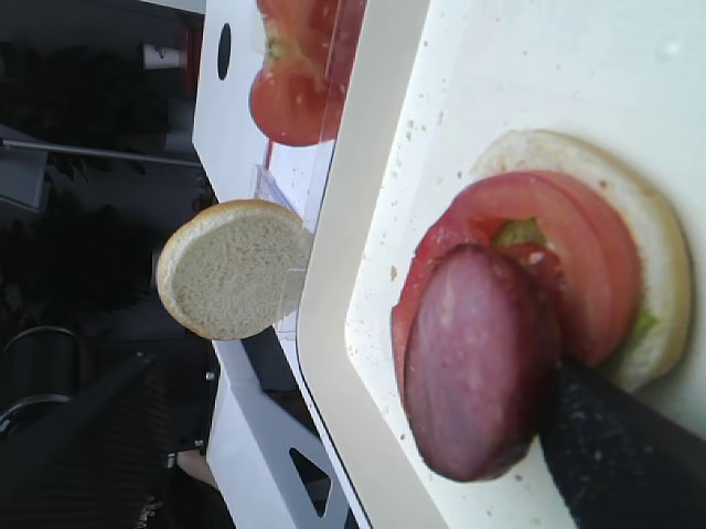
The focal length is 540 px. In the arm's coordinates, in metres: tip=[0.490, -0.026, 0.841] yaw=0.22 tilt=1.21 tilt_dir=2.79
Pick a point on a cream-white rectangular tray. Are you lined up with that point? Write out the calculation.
Cream-white rectangular tray: pixel (607, 72)
Going straight down, the gripper lands at: (438, 392)
Offset right in the image ≈ 0.017 m
Offset up in the image ≈ 0.083 m
Image right, in the arm's axes = (cos(yaw), sin(yaw)) = (cos(0.22), sin(0.22)) = (0.976, 0.218)
Image up, in the arm's axes = (-sin(yaw), cos(yaw)) = (-0.218, 0.976)
Move = offset right × image right + offset up × image up = 0.017 × (0.976, 0.218) + 0.083 × (-0.218, 0.976) = (-0.002, 0.085) m
Target = tip + move = (0.490, -0.026) + (-0.002, 0.085) = (0.488, 0.059) m
Distance to move = √((-0.002)² + 0.085²) = 0.085 m
Lined up (within 0.02 m)? 0.085 ≥ 0.02, so no
